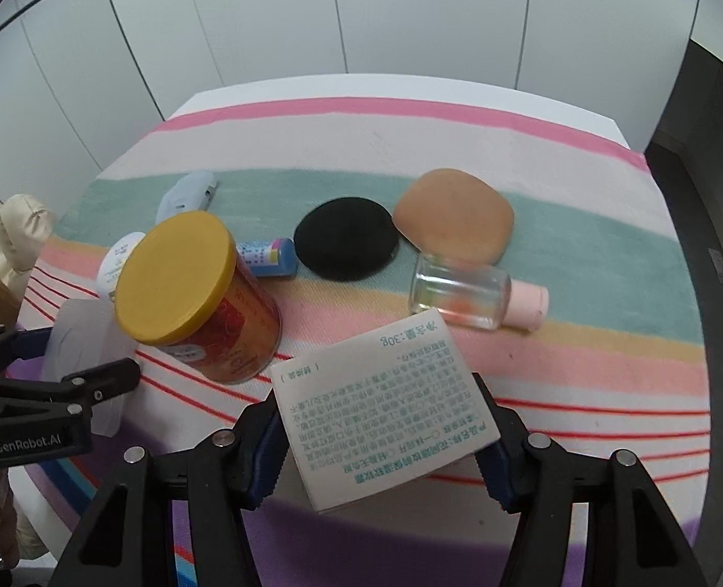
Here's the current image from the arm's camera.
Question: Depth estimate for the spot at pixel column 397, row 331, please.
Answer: 0.090 m

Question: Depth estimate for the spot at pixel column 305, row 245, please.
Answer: 0.165 m

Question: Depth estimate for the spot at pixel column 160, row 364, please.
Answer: 0.151 m

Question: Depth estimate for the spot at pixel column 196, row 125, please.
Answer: 0.283 m

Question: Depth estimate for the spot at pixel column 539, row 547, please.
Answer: 0.037 m

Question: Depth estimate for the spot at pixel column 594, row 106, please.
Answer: 0.557 m

